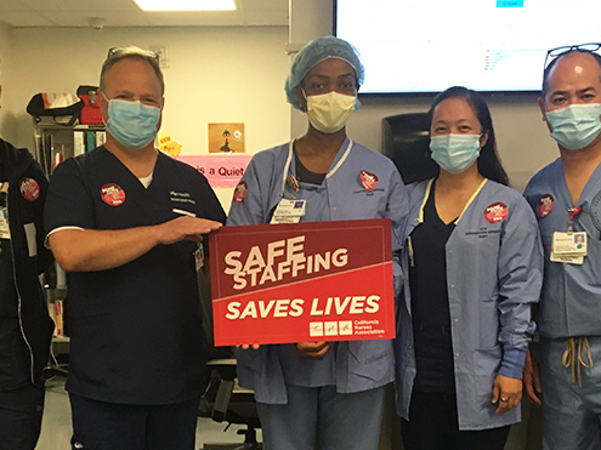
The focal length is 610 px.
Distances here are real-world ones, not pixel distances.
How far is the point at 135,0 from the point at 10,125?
2075 millimetres

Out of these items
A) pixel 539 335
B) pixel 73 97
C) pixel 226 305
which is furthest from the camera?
pixel 73 97

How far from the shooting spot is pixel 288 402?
1764 mm

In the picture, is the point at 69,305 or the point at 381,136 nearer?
the point at 69,305

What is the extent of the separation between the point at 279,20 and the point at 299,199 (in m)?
5.30

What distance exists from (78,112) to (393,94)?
13.5 ft

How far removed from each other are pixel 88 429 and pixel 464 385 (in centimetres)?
106

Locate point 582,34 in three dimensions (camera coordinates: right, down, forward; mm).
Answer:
(1115, -755, 2491)

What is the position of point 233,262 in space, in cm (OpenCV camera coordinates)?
(-18, 10, 161)

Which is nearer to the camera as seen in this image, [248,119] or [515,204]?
[515,204]

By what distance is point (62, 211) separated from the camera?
1.58 m

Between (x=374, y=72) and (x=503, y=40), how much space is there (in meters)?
0.52

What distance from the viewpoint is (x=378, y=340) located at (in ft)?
5.72

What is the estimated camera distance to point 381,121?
2508 millimetres

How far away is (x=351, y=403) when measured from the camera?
176 centimetres

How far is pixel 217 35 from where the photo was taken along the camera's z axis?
6.86m

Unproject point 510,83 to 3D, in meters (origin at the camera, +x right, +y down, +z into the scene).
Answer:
(0.84, -0.57, 2.50)

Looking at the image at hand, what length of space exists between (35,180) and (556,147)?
6.66ft

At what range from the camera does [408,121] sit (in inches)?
89.8

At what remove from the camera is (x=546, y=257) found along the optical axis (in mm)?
1866

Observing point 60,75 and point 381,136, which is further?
point 60,75

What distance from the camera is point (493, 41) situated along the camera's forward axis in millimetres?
2479

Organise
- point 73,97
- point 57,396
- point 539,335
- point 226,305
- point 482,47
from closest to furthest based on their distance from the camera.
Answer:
1. point 226,305
2. point 539,335
3. point 482,47
4. point 57,396
5. point 73,97
